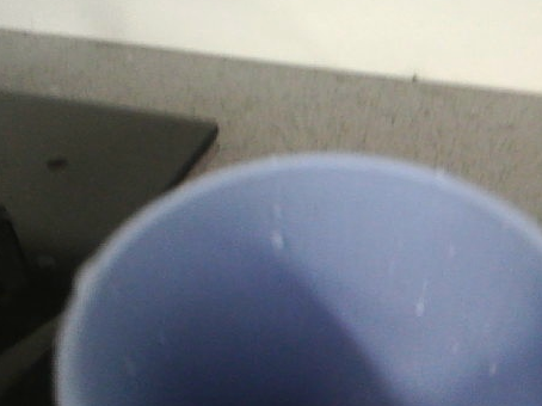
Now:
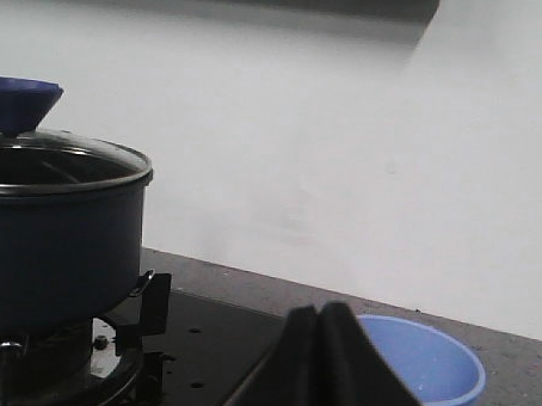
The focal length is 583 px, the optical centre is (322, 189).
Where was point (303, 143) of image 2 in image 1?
out of view
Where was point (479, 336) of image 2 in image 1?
[508, 105]
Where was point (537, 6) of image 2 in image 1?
out of view
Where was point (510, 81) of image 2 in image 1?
out of view
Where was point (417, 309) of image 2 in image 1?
[414, 76]
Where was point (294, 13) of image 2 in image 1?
out of view
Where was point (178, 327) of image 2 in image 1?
[34, 159]
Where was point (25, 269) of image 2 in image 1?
out of view
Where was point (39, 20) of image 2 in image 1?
out of view
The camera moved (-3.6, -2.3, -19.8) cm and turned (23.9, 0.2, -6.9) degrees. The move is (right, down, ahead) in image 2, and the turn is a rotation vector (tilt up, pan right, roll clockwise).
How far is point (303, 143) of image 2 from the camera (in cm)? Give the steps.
Match in image 1: out of view, so can't triangulate
Estimated depth ≈ 60.3 cm
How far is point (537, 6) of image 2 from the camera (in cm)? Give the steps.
Match in image 1: out of view, so can't triangulate
Estimated depth ≈ 52.0 cm
